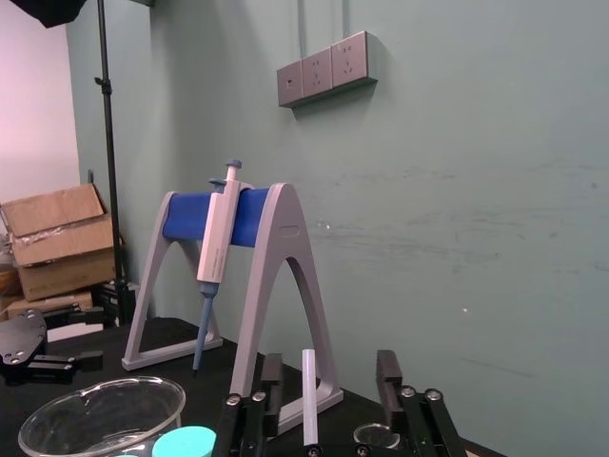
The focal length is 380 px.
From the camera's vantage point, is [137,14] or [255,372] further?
[137,14]

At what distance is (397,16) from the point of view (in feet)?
2.274

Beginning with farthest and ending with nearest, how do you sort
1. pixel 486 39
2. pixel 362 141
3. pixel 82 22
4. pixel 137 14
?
pixel 82 22
pixel 137 14
pixel 362 141
pixel 486 39

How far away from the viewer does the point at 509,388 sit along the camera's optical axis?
602 mm

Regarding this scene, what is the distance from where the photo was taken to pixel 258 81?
100.3cm

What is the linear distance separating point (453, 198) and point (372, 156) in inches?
7.55

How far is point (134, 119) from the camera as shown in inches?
65.17

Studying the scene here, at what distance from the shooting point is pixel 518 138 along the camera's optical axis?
56.6 cm

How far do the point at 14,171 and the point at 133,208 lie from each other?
1.075 metres

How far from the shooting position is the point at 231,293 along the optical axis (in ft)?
3.892

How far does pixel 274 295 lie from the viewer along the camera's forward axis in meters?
1.026

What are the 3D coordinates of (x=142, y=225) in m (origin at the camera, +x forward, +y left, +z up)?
(1.698, 0.755, 0.043)

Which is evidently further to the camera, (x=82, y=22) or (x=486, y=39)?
(x=82, y=22)

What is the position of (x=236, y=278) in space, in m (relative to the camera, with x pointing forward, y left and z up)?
(1.160, 0.222, -0.136)

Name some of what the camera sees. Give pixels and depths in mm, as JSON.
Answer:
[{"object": "stirring rod", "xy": [309, 401], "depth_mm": 185}]

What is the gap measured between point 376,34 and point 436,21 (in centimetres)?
12.6

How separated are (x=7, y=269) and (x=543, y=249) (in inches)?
92.10

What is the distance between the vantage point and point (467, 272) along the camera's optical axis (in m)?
0.638
